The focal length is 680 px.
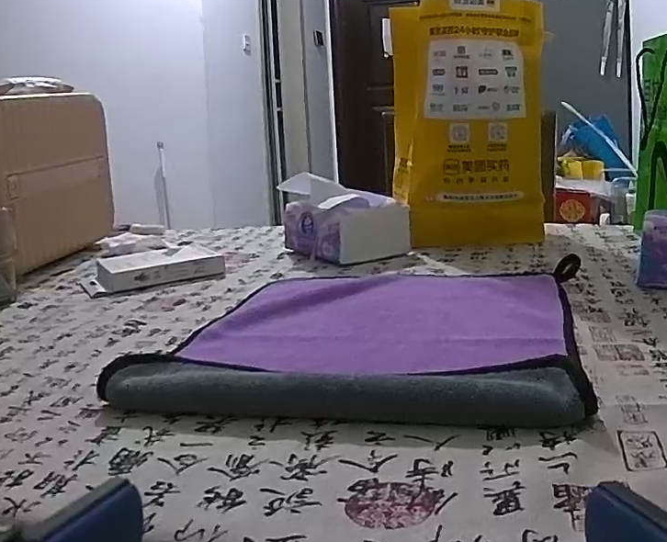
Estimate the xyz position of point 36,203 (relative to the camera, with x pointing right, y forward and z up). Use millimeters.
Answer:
(-379, 812, 91)

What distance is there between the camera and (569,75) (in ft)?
10.138

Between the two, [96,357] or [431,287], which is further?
[431,287]

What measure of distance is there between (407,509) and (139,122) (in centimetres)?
315.7

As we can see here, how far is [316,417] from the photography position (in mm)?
375

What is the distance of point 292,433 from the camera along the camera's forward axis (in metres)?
0.361

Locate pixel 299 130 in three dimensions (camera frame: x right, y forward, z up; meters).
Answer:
(-0.235, 4.535, 0.944)

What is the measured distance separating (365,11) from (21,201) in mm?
4542

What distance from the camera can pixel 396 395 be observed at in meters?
0.365

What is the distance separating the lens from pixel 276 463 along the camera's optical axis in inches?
12.91

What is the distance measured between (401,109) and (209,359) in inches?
19.72

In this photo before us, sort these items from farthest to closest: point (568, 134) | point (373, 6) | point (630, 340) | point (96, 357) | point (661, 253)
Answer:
point (373, 6) → point (568, 134) → point (661, 253) → point (96, 357) → point (630, 340)

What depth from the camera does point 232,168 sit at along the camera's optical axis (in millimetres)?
3446

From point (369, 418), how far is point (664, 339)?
246 millimetres

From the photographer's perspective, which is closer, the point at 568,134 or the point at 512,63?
the point at 512,63

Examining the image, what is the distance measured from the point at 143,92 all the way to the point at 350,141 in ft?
7.217

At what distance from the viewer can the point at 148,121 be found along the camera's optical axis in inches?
124.34

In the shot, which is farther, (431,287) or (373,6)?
(373,6)

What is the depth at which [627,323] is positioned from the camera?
0.498 meters

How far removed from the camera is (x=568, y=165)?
274.1cm

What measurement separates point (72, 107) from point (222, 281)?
15.50 inches

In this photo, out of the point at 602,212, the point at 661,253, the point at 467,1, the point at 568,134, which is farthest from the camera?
the point at 568,134

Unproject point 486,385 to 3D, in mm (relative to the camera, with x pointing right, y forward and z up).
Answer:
(82, 356, -61)
